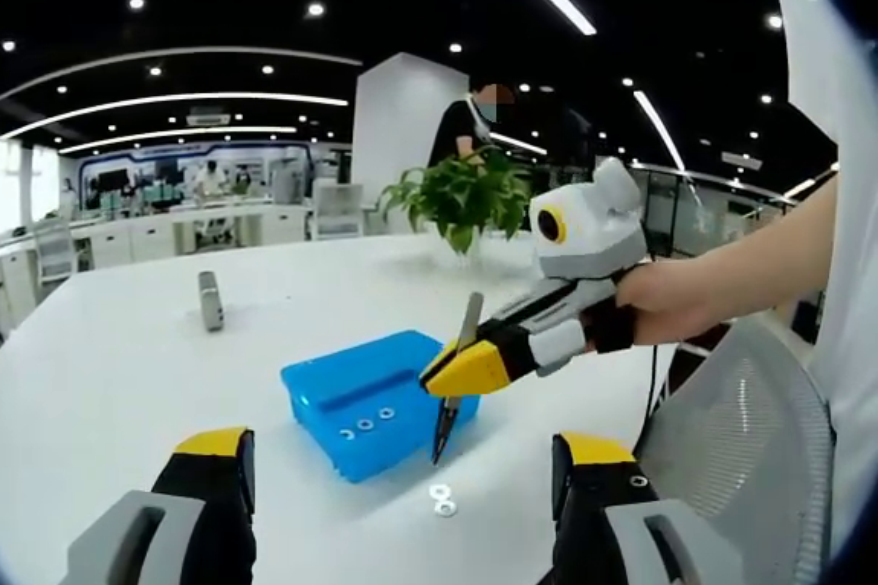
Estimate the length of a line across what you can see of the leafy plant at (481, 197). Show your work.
Actual size ≈ 32.7 cm
Edges: (408, 219), (527, 185)
Apparent size = √((527 − 408)² + (219 − 185)²) = 124 px
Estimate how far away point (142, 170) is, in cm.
369.4
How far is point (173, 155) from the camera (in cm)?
399.4
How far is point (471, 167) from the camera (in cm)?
74.8
